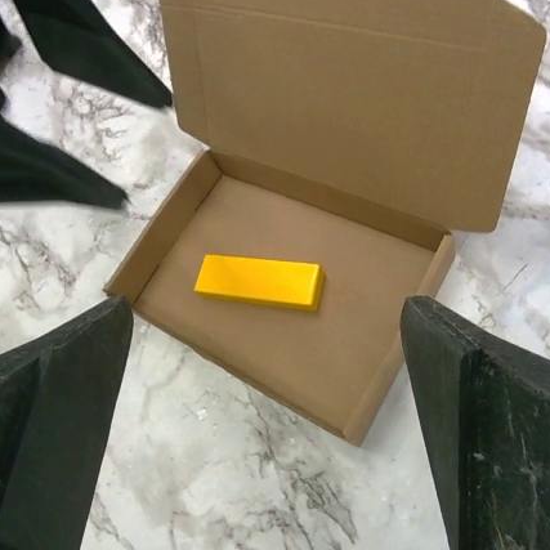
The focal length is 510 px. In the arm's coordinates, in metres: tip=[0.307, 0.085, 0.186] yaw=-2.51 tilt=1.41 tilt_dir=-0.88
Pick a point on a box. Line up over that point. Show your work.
Box: pixel (353, 70)
Spot straight below the gripper: (355, 406)
Offset right in the image ~ 0.025 m
Offset up in the image ~ 0.164 m
Image right, in the arm's axes = (cos(yaw), sin(yaw)) = (cos(-2.51), sin(-2.51)) = (-0.807, -0.590)
Image up, in the arm's axes = (-sin(yaw), cos(yaw)) = (0.590, -0.807)
Move = offset right * image right + offset up * image up = 0.025 * (-0.807, -0.590) + 0.164 * (0.590, -0.807) = (0.077, -0.147) m
Goal = tip + move = (0.307, 0.085) + (0.077, -0.147) = (0.384, -0.062) m
Distance to move = sqrt(0.077**2 + (-0.147)**2) = 0.166 m
Lined up before moving (within 0.02 m)? 0.166 >= 0.02, so no
